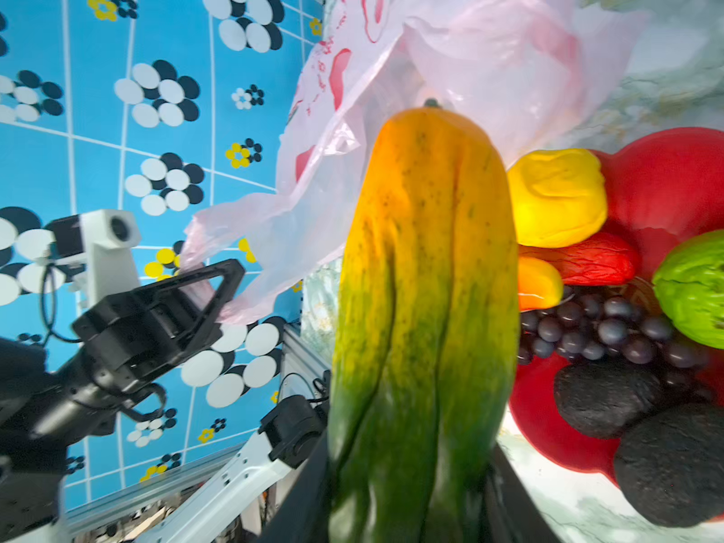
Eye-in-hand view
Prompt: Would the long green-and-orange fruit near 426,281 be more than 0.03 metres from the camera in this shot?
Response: yes

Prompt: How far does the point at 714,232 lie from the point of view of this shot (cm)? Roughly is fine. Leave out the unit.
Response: 16

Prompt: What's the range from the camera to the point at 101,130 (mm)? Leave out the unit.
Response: 526

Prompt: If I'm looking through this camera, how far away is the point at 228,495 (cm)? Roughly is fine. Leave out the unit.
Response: 44

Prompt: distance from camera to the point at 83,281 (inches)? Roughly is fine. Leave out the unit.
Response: 11

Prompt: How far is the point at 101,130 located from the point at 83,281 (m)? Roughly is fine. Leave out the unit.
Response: 0.38

